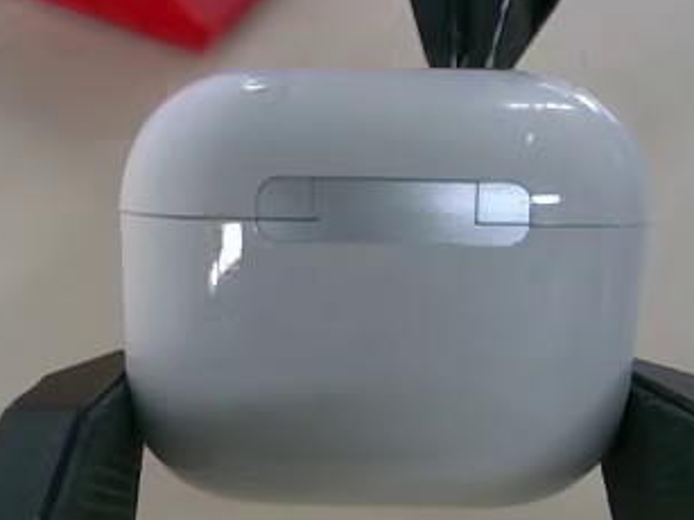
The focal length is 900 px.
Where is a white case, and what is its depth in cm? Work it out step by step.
Location: (380, 265)
Edges: (125, 288), (638, 288)
Size in pixels = 638 − 125 = 513 px
Physical size ≈ 5.0 cm
Depth = focal length × physical size / size in pixels = 900 × 5.0 / 513 = 8.8 cm
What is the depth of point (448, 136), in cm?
8.3
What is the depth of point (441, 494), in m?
0.091
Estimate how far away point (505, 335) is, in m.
0.083
